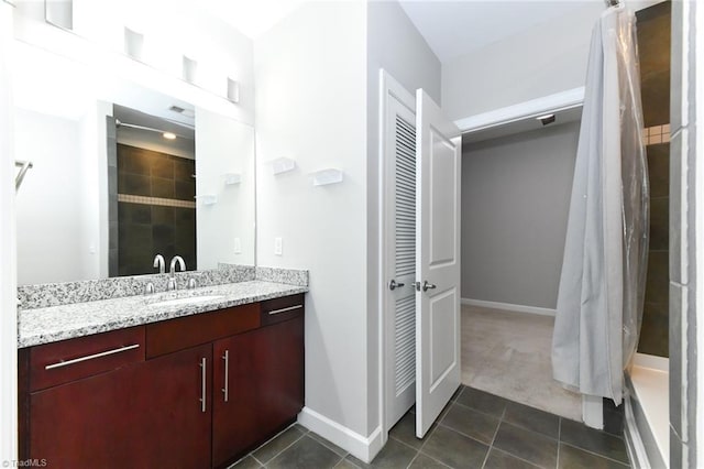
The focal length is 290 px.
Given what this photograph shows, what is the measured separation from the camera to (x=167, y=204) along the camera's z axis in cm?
181

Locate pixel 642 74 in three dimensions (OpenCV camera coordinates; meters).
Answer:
(1.87, -1.03, 1.84)

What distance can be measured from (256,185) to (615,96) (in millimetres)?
2260

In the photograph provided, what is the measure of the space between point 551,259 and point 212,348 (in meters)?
4.50

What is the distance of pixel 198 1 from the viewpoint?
1848 mm

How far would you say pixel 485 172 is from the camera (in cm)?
468

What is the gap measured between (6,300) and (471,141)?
4999 mm

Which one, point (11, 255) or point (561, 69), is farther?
point (561, 69)

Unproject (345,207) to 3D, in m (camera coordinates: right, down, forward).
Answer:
(-0.03, -0.15, 1.63)

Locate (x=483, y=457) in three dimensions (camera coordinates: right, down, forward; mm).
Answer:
(717, 1215, 1563)

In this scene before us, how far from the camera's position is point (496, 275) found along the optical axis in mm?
4656

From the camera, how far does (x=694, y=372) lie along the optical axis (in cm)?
49

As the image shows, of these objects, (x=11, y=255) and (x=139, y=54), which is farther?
(x=139, y=54)

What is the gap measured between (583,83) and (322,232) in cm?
201

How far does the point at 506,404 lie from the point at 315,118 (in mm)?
2360

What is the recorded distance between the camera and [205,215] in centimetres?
197

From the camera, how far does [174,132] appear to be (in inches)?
71.7

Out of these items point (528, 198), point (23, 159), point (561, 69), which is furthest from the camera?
point (528, 198)

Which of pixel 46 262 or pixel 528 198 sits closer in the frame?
pixel 46 262

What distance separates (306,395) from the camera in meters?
1.84

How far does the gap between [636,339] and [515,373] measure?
1.06 m

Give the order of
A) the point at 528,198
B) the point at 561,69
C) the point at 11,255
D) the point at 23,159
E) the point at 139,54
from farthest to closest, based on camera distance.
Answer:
the point at 528,198 → the point at 561,69 → the point at 139,54 → the point at 23,159 → the point at 11,255

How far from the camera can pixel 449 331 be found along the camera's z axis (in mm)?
2072
